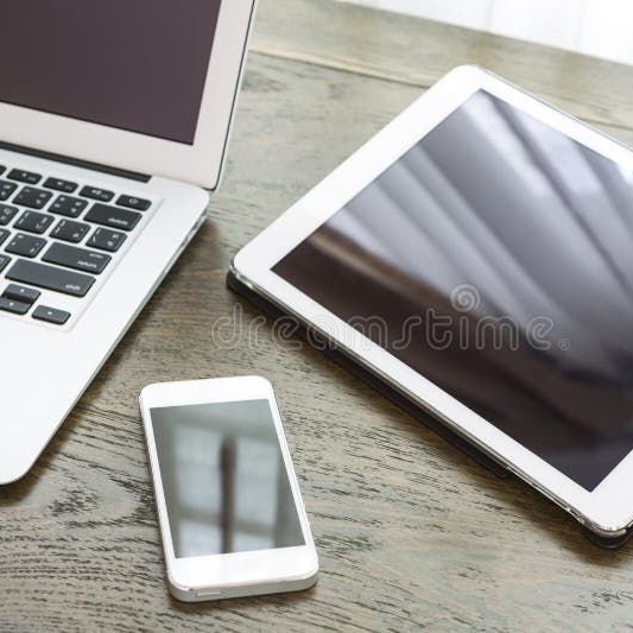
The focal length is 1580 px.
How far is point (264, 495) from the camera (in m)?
0.673
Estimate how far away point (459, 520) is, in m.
0.682
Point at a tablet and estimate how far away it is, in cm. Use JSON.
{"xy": [545, 290], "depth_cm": 73.1}
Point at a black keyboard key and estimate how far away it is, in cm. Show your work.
Location: (50, 277)
Opposite edges: (8, 270), (93, 284)
Size in pixels = √((93 - 8)² + (284 - 270)²) = 86 px
Physical size ≈ 4.0 cm
Depth = focal length · physical size / size in pixels = 1580 · 4.0 / 86 = 73.5 cm
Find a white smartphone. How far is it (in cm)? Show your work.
Location: (226, 491)
Opposite edges: (192, 381), (257, 593)
Size in pixels = √((257 - 192)² + (593 - 381)²) = 222 px
Physical size ≈ 9.4 cm
Depth = focal length · physical size / size in pixels = 1580 · 9.4 / 222 = 66.9 cm
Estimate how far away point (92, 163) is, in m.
0.783
